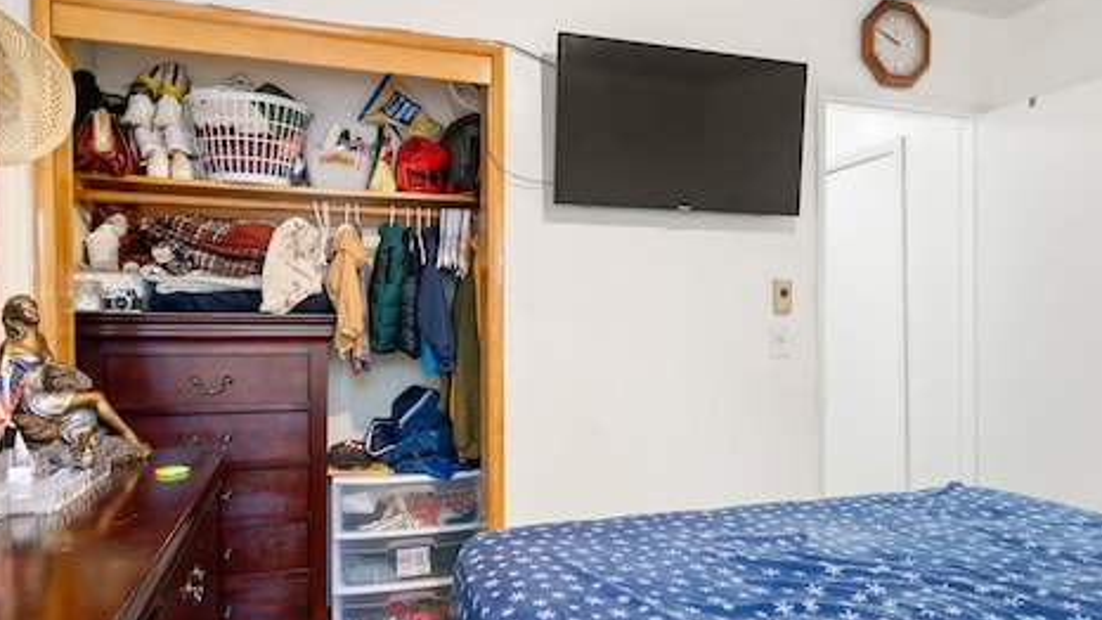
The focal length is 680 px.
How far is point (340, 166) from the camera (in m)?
2.506
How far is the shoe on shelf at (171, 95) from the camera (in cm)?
239.3
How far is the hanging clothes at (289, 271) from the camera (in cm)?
240.6
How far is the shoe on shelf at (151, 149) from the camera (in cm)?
230.7
